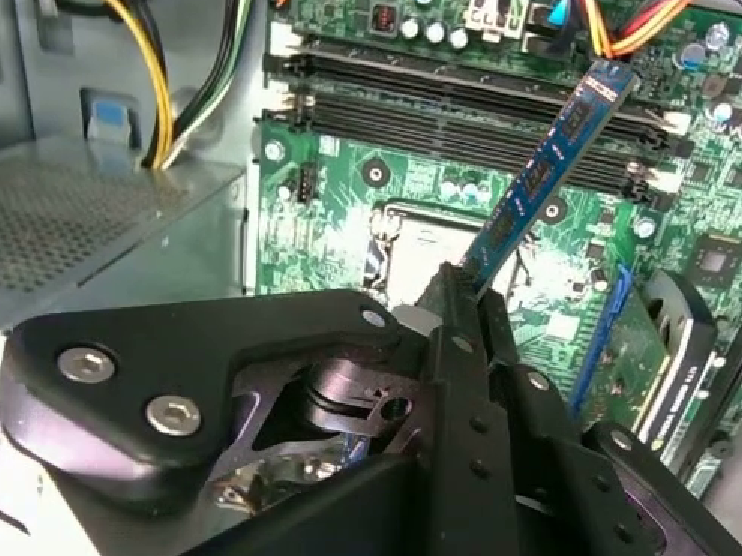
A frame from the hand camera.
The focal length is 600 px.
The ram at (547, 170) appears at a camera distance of 15 cm.
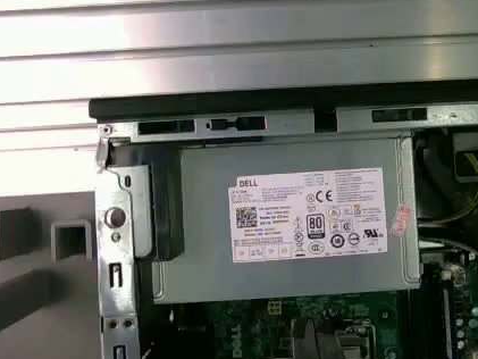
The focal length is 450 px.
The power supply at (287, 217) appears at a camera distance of 22 cm.
